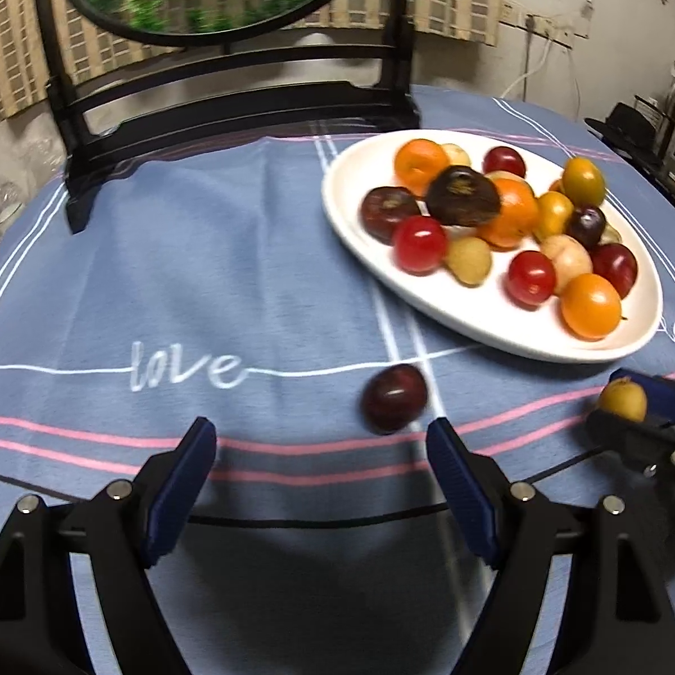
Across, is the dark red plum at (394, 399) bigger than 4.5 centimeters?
No.
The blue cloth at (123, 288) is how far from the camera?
It's roughly 19.5 centimeters from the lens.
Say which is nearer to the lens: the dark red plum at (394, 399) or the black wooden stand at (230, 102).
The dark red plum sits closer.
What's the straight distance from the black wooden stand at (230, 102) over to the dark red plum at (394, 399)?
Best guess: 31.4 centimeters.
